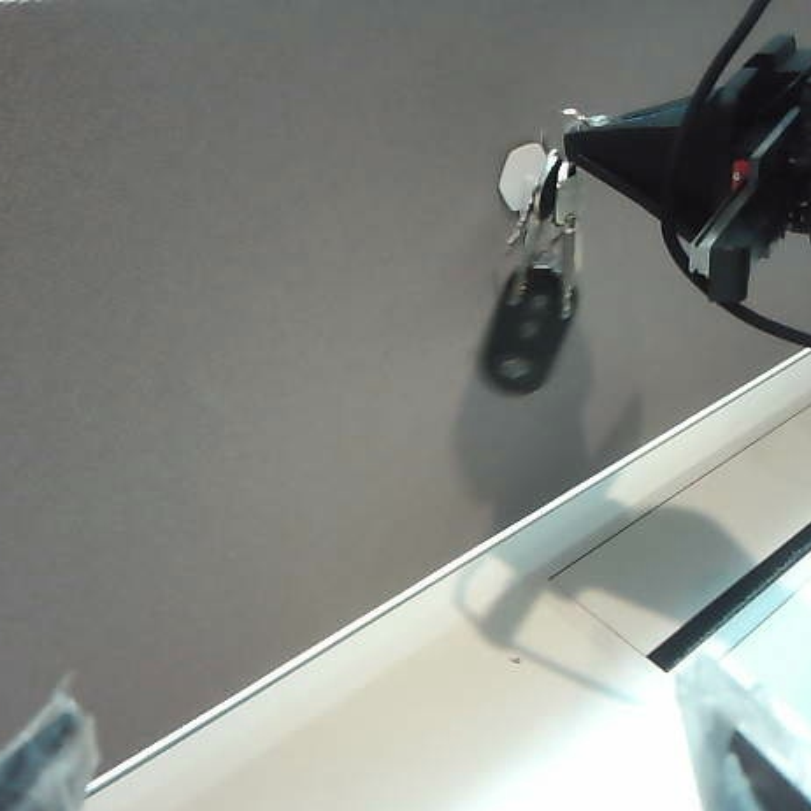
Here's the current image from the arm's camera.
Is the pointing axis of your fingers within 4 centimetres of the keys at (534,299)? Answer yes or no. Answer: no
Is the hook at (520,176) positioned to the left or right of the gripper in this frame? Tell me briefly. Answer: The hook at (520,176) lies to the gripper's right.
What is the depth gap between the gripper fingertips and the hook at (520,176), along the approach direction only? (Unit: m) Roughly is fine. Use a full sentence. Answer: Along where the gripper points, the separation between its tips and the hook at (520,176) is 0.32 metres.
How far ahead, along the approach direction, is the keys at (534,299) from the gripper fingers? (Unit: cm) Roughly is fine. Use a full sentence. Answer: The axial distance from the jaws to the keys at (534,299) is 34 centimetres.
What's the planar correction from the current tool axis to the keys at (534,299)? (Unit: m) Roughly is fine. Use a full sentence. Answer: Move the gripper 0.04 metres to the right and 0.07 metres down.
